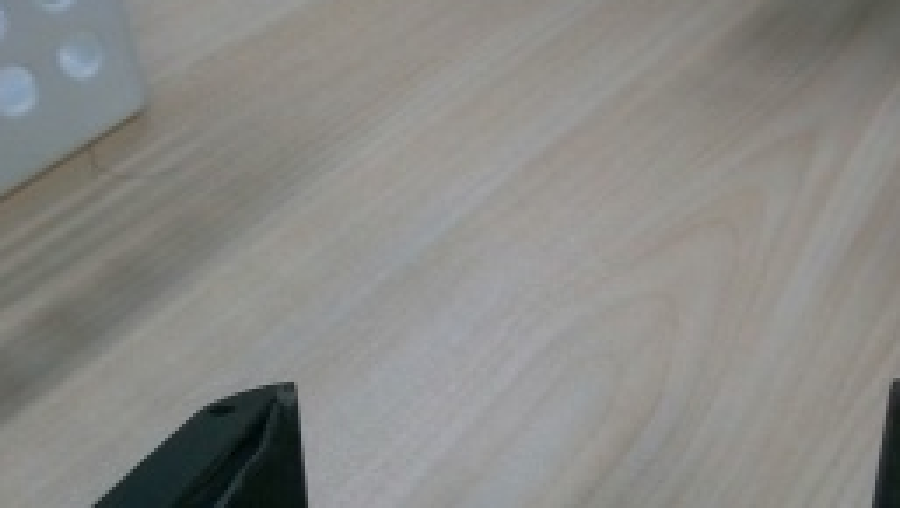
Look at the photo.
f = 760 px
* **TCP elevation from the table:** 3 cm
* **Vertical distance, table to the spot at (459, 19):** 0 cm
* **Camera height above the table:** 13 cm
